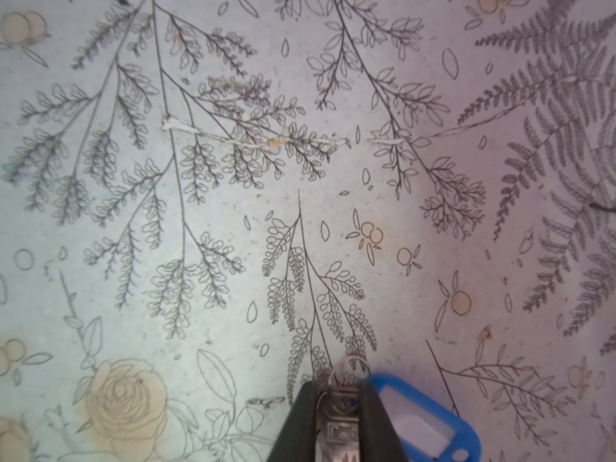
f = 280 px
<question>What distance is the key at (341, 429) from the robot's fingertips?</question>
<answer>0.013 meters, roughly.</answer>
